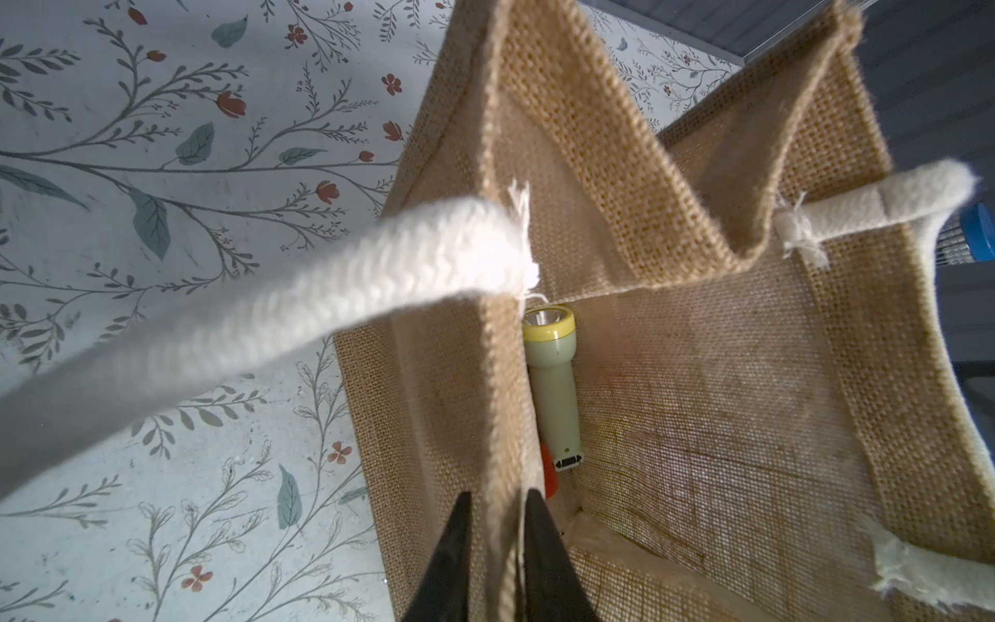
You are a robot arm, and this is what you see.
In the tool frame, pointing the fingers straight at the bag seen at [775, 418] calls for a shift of 13 centimeters right and 3 centimeters down.
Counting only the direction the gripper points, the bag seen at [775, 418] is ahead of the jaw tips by 6 centimeters.
